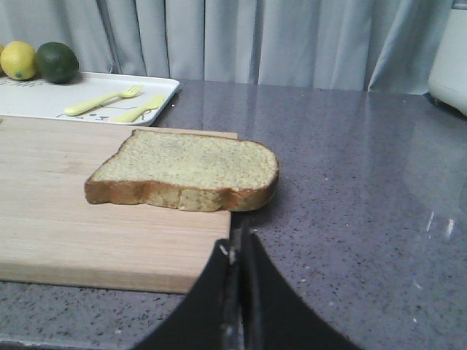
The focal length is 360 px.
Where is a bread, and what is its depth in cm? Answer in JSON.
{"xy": [185, 170], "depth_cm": 28.3}
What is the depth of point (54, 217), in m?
0.25
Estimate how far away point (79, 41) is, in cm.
72.3
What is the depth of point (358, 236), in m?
0.28
